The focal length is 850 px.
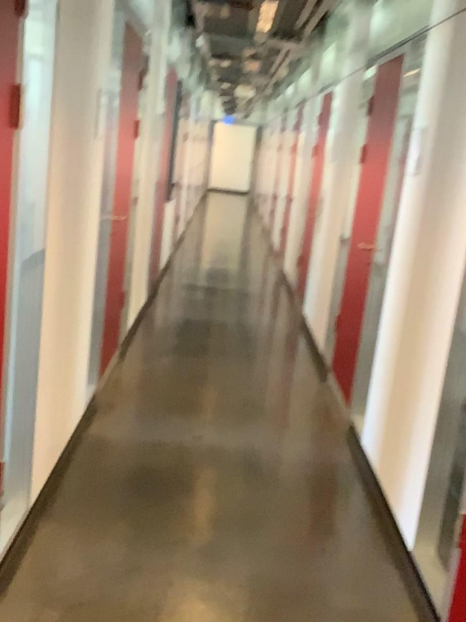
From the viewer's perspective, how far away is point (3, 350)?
8.34ft

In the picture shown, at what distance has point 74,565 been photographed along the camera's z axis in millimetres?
2994

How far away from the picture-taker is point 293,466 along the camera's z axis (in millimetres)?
4212

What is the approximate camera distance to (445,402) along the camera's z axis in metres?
3.20

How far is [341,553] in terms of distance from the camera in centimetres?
335

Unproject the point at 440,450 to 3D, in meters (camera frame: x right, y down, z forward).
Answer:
(0.78, 0.52, 3.20)

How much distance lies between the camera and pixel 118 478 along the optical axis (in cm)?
380

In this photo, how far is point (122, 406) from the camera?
4814 millimetres

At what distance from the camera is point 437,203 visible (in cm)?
363

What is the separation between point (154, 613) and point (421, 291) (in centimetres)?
178

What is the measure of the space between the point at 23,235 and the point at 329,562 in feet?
5.63

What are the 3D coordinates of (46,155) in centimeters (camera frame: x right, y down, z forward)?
(-62, -52, 289)

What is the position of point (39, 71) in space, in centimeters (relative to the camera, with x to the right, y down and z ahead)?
(-59, -72, 262)

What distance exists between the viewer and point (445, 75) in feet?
12.6
